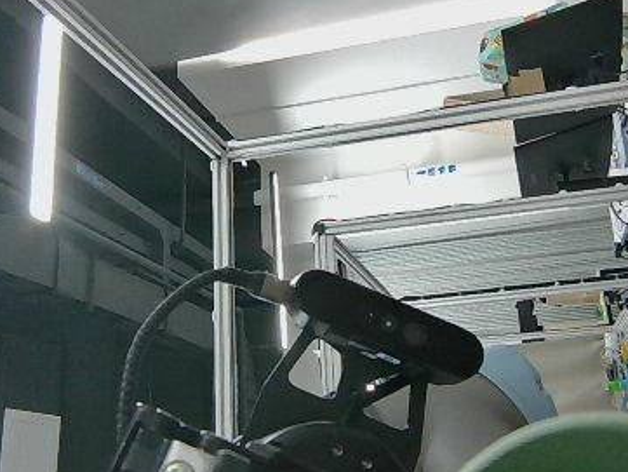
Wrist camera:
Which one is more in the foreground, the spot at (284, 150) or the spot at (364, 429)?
spot at (364, 429)
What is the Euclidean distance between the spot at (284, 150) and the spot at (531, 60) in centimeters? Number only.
96.5
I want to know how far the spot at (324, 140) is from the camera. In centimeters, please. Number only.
149.2
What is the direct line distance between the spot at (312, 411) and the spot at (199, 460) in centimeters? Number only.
13.0
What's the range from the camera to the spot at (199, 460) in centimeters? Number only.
23.8
